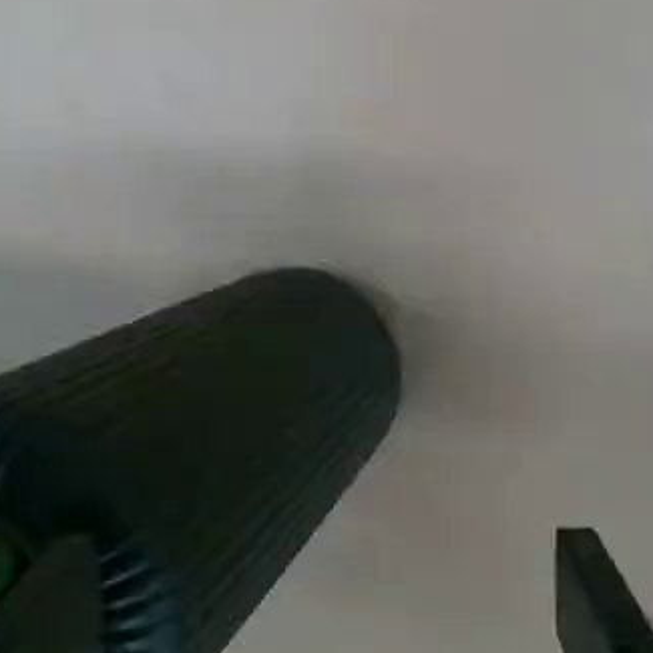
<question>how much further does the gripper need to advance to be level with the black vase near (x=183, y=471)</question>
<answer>Along the gripper's pointing direction, the black vase near (x=183, y=471) lies ahead of the fingertips by 3 centimetres.</answer>
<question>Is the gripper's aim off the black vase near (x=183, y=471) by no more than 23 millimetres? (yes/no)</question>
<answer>no</answer>
